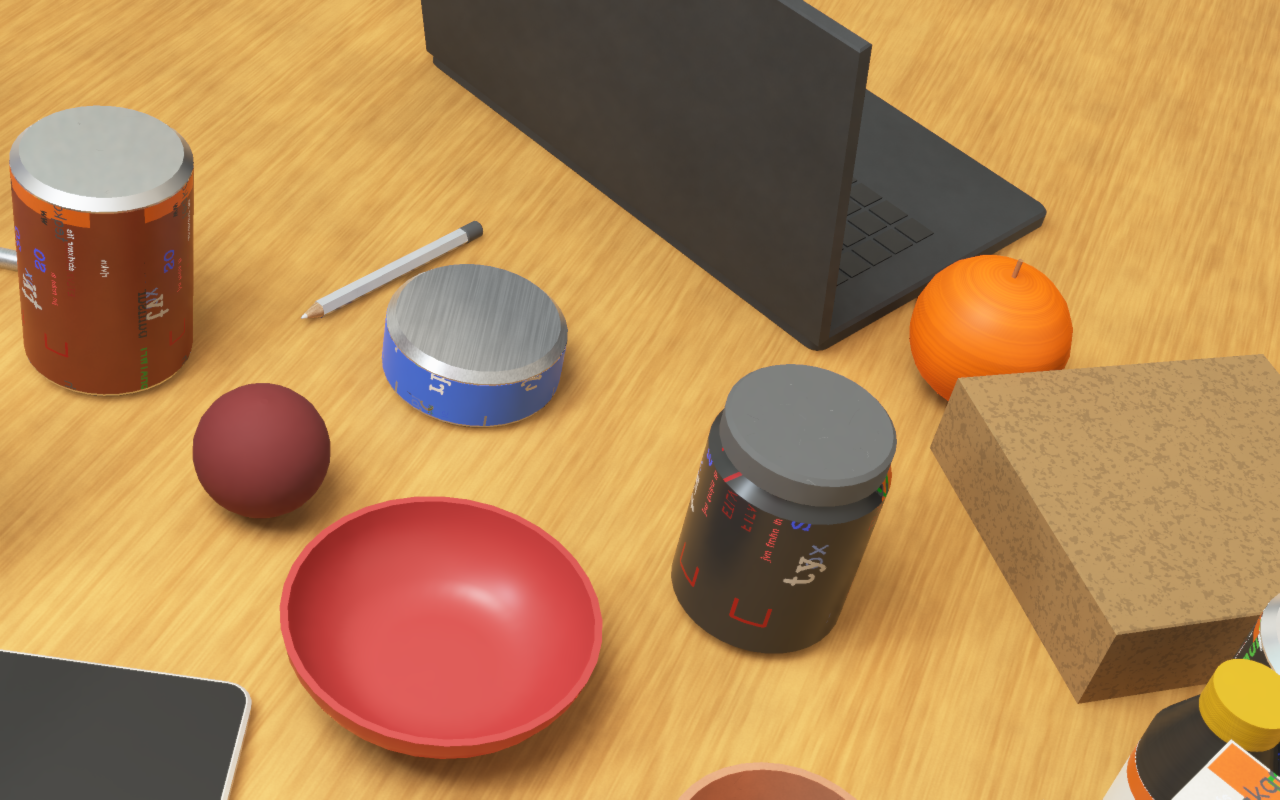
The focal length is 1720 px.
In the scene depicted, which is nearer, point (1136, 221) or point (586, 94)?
point (586, 94)

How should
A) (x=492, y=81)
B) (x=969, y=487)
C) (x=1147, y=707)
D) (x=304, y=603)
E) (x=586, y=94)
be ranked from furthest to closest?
(x=492, y=81), (x=586, y=94), (x=969, y=487), (x=1147, y=707), (x=304, y=603)

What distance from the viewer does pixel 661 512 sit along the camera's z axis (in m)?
0.776

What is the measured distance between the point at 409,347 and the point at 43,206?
169 millimetres

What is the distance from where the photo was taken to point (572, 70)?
35.41 inches

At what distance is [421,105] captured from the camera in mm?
981

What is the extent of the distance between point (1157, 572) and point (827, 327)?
213 millimetres

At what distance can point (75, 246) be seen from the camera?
0.706 metres

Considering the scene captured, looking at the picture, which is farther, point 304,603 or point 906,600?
point 906,600

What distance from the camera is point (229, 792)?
2.049ft

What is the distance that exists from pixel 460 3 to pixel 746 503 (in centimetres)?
40.6

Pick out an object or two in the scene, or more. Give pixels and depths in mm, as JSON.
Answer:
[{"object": "jar", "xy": [783, 508], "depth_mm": 665}, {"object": "can", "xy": [473, 345], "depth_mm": 784}]

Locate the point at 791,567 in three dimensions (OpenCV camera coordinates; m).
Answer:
(0.060, 0.067, 0.682)

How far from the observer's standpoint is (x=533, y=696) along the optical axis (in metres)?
0.677

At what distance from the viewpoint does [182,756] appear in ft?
2.063

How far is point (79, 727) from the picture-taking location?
630 millimetres

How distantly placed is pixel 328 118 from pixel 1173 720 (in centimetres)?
56.9

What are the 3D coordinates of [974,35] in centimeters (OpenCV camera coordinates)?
(22.6, -24.6, 116.0)
